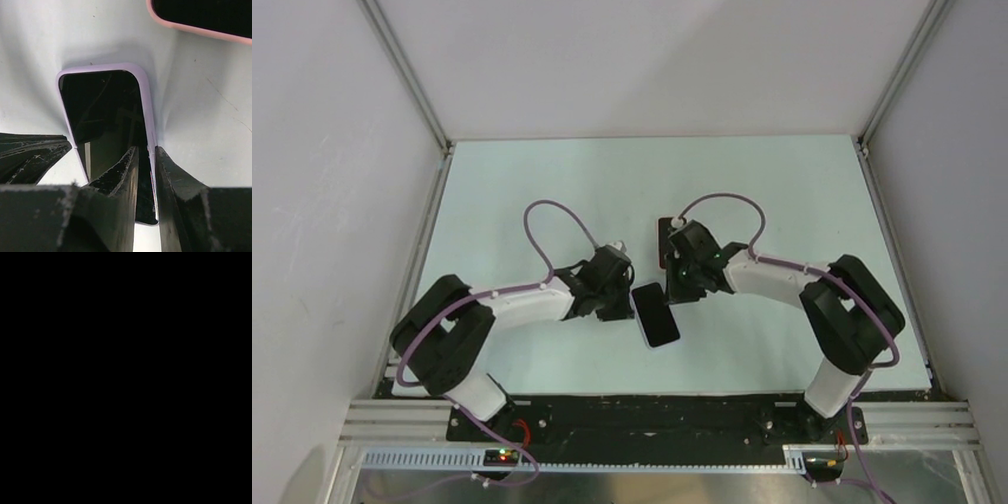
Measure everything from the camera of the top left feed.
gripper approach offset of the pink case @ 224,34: 2.2 cm
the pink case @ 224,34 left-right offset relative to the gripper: right: 4.2 cm
